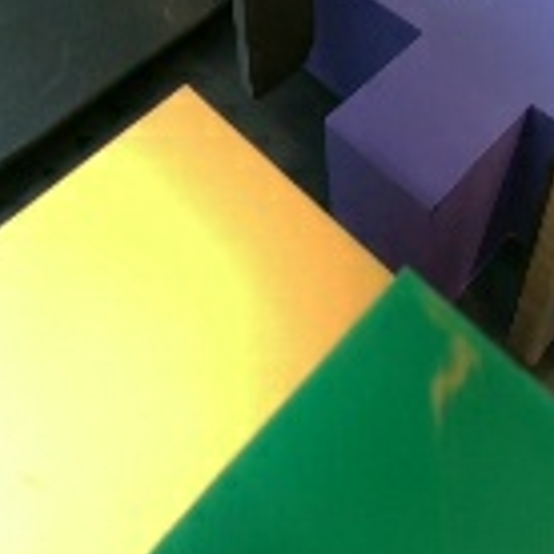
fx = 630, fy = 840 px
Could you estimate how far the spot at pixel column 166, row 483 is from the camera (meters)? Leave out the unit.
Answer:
0.068
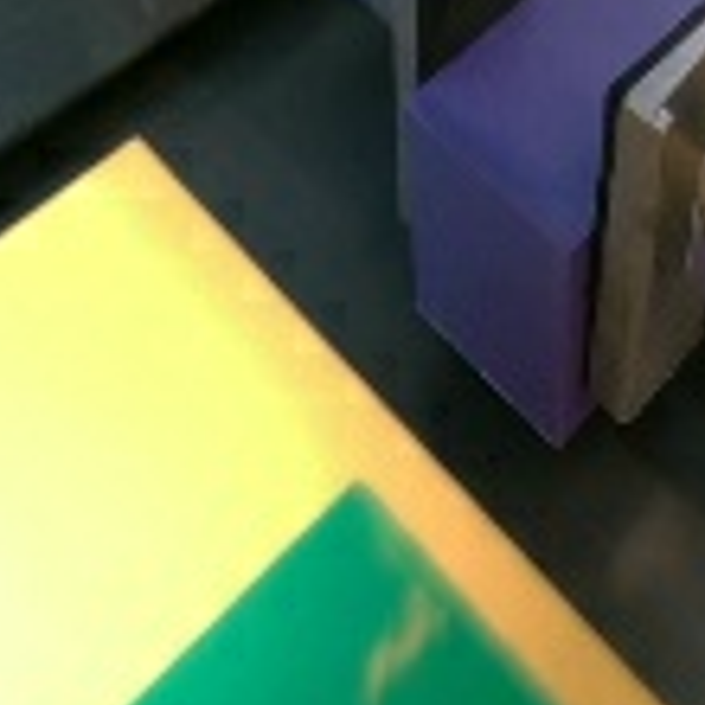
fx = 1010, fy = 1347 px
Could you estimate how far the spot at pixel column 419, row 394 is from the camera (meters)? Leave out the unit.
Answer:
0.159
